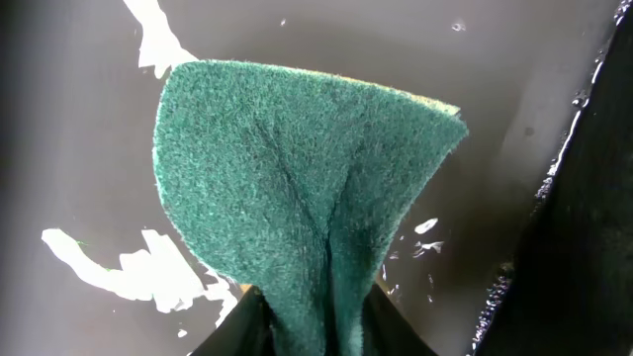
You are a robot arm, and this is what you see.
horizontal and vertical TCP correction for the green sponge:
Left by 0.3 cm, up by 4.2 cm
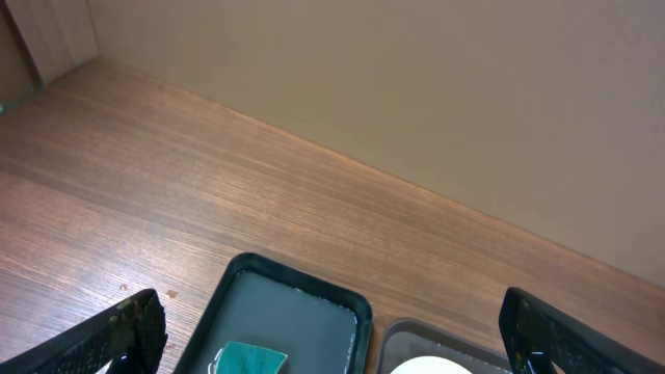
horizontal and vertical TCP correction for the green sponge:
Left by 9.1 cm, down by 24.6 cm
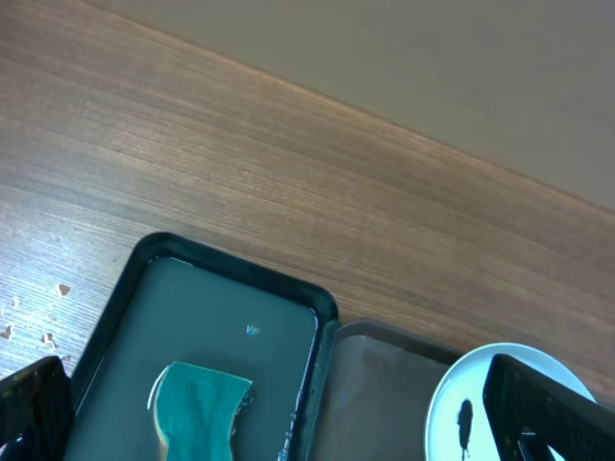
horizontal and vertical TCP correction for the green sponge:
Left by 6.2 cm, down by 18.5 cm
